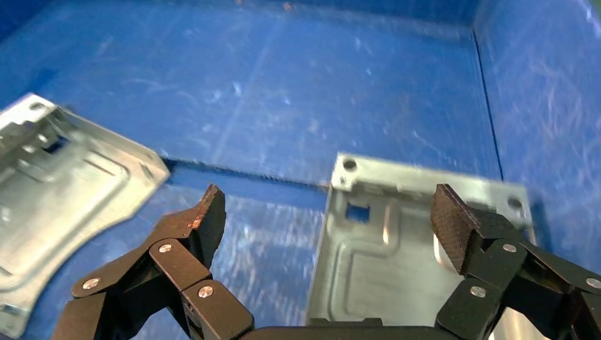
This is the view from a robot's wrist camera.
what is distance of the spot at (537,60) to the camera Approximately 9.0 inches
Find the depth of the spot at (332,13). Approximately 13.5 inches
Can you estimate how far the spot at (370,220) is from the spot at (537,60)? Approximately 6.8 inches
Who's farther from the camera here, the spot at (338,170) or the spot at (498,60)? The spot at (498,60)
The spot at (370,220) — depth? Approximately 7.7 inches
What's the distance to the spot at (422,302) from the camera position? Approximately 6.7 inches
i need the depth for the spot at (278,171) Approximately 8.8 inches
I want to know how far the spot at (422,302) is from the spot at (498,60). Approximately 9.0 inches
